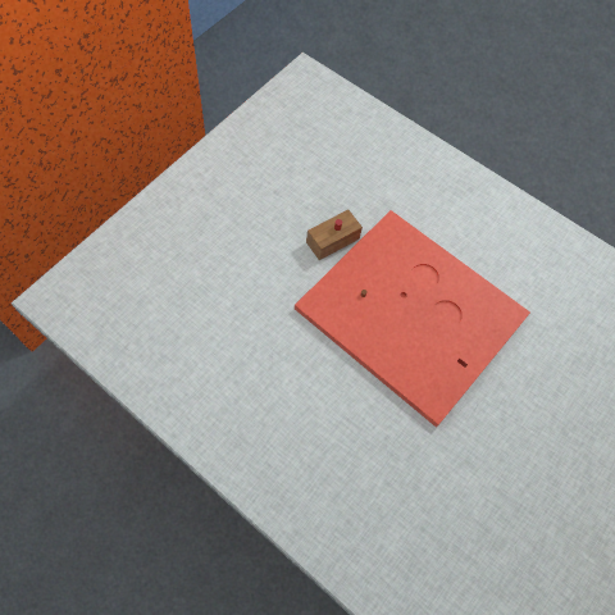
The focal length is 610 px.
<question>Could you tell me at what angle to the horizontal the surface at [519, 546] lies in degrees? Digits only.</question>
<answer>0</answer>
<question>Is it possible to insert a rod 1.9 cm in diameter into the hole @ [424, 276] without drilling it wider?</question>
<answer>yes</answer>
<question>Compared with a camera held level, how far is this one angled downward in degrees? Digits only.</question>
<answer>65</answer>
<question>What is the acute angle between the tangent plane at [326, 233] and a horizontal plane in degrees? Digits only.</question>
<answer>0</answer>
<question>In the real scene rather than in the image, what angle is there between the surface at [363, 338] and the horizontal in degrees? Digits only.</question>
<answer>0</answer>
